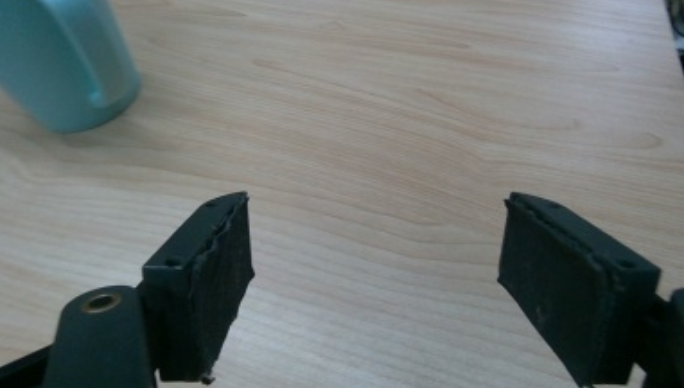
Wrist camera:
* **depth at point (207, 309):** 7.2 cm
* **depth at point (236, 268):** 9.0 cm
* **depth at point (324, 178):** 21.2 cm
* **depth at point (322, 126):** 23.5 cm
